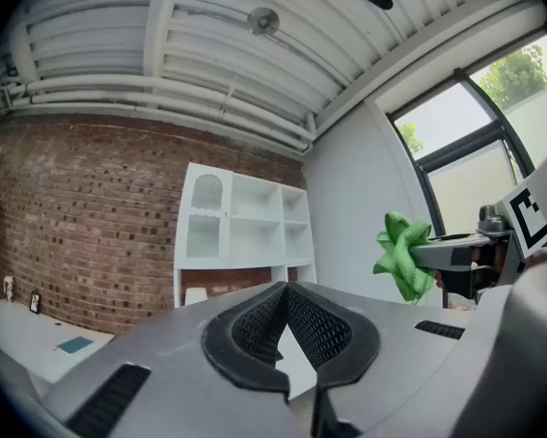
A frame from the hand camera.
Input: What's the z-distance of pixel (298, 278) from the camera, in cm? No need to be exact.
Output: ~131cm
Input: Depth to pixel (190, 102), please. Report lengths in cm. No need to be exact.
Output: ~97cm
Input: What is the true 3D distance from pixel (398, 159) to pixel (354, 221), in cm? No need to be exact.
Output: ~66cm
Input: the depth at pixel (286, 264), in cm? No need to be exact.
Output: ~105cm
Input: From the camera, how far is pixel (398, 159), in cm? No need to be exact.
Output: ~88cm
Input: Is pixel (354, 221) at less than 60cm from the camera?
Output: no
